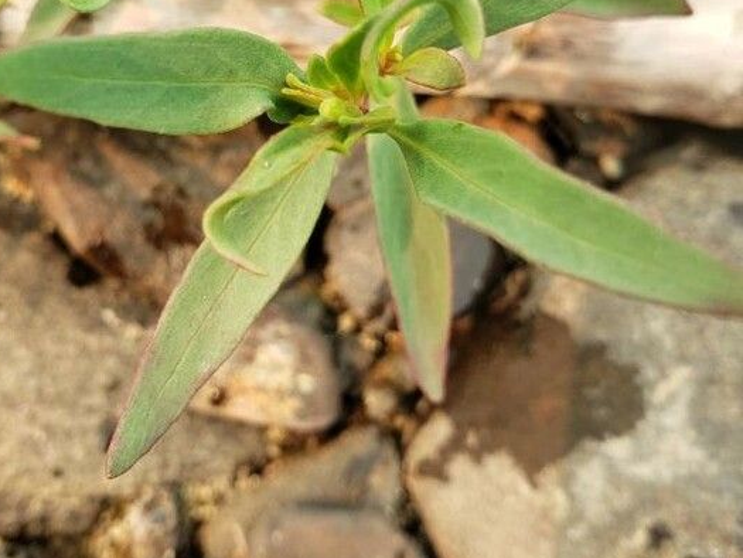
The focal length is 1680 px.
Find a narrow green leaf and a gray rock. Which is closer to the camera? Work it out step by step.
Narrow green leaf: pixel (145, 80), depth ≈ 25.1 cm
Gray rock: pixel (309, 487), depth ≈ 34.9 cm
Comparison: 25.1 < 34.9
Closer to the camera: narrow green leaf
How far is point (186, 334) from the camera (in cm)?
25.7
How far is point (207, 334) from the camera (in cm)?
25.8
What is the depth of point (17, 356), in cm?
34.0
